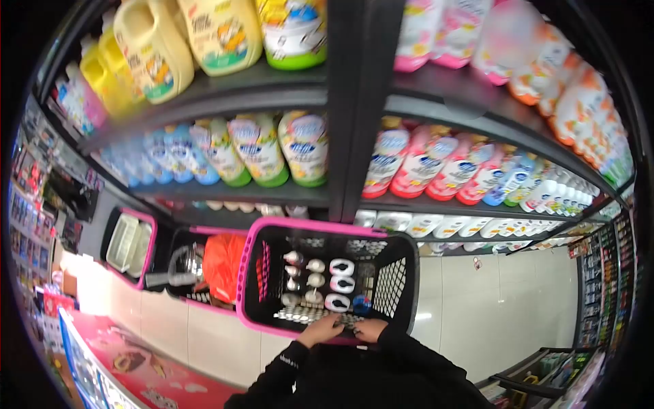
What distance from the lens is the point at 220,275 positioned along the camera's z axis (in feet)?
2.236

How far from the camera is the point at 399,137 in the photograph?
0.337m

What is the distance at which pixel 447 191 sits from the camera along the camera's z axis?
1.610ft

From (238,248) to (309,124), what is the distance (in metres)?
0.617

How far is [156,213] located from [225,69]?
38.68 inches

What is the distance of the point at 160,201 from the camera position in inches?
29.24

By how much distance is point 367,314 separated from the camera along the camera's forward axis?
84.2cm

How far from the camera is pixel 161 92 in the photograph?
8.19 inches

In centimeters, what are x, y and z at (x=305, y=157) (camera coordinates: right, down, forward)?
(-4.9, -10.5, 42.7)

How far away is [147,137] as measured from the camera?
0.350m

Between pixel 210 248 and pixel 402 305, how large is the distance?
30.40 inches

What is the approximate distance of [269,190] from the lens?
579mm

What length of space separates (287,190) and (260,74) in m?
0.357

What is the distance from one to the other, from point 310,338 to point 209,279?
21.72 inches

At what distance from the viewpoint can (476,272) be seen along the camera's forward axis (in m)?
1.173

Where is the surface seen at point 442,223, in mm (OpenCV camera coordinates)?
(433, 59, 723)

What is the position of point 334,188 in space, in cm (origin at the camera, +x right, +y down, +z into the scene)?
(1.3, -4.5, 47.4)

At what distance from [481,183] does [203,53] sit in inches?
25.22
